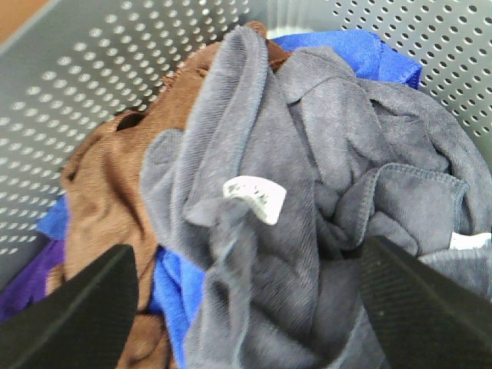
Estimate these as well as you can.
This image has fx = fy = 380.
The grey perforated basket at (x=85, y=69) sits 146 millimeters from the gripper's fingertips.
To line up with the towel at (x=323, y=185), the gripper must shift right.
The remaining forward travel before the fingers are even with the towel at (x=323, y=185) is 127 millimeters.
